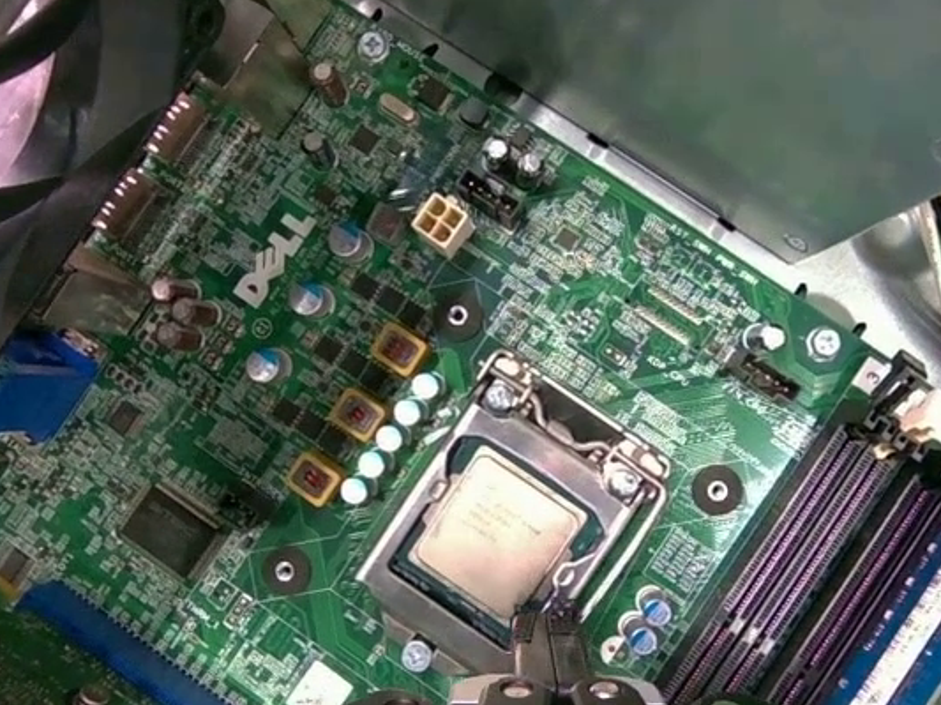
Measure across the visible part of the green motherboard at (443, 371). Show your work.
Actual span ≈ 15.9 cm
Edge pixels: (230, 702), (582, 157)
Apparent span = √((582 − 230)² + (702 − 157)²) = 649 px
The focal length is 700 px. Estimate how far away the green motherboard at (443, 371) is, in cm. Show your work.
Distance = focal length × actual span ÷ apparent span = 700 × 15.9 ÷ 649 = 17.1 cm
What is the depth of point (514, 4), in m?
0.14
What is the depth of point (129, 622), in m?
0.17
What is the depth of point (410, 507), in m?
0.17
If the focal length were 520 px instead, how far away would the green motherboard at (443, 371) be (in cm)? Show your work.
Distance = focal length × actual span ÷ apparent span = 520 × 15.9 ÷ 649 = 12.7 cm
